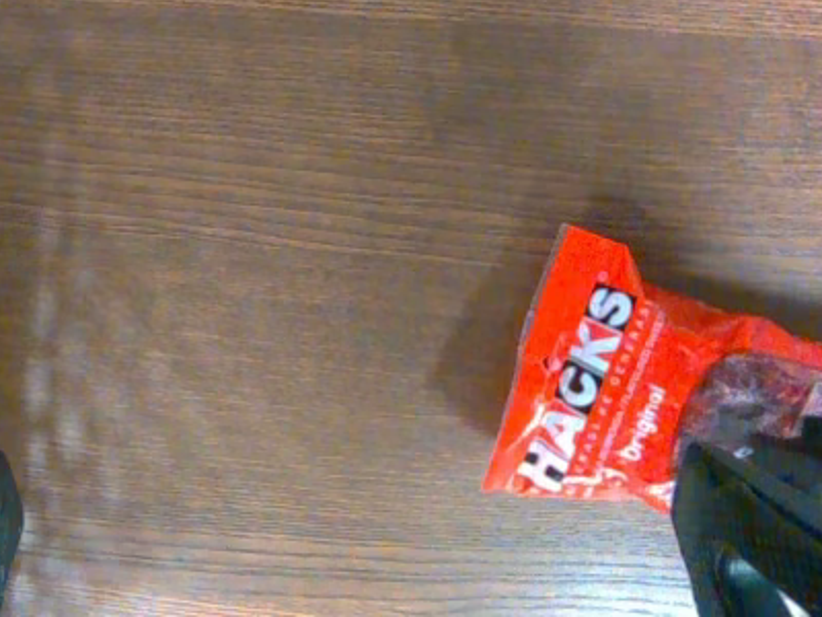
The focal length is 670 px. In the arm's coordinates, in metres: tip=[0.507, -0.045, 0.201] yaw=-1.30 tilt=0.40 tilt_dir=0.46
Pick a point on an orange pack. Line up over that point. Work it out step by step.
Orange pack: at (652, 371)
Spot straight below the gripper: (384, 292)
Offset right in the picture ≈ 0.104 m
Offset up in the picture ≈ -0.024 m
Picture right, in the arm's axes = (cos(yaw), sin(yaw)) = (cos(-1.30), sin(-1.30)) = (0.267, -0.964)
Picture up, in the arm's axes = (-sin(yaw), cos(yaw)) = (0.964, 0.267)
Move = offset right × picture right + offset up × picture up = 0.104 × (0.267, -0.964) + (-0.024) × (0.964, 0.267) = (0.005, -0.107) m
New position = tip + move = (0.507, -0.045) + (0.005, -0.107) = (0.512, -0.152) m
Length of the move = √(0.005² + (-0.107)²) = 0.107 m
Lined up before the move (within 0.02 m)? 0.107 ≥ 0.02, so no
